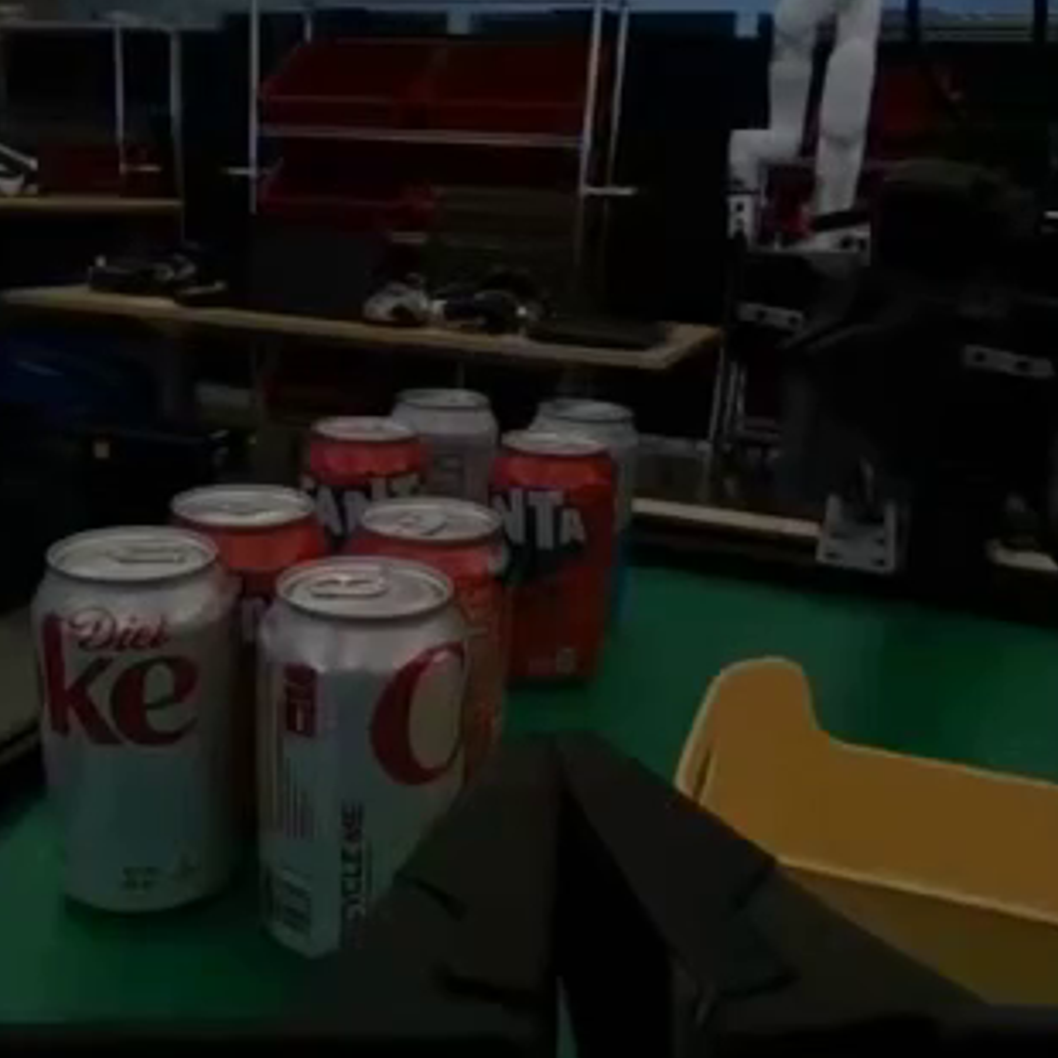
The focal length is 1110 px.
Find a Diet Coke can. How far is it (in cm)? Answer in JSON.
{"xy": [131, 612], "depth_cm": 34.0}
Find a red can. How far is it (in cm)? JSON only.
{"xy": [551, 472], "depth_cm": 55.7}
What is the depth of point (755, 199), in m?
2.82
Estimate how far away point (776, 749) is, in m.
0.40
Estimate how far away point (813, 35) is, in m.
2.63
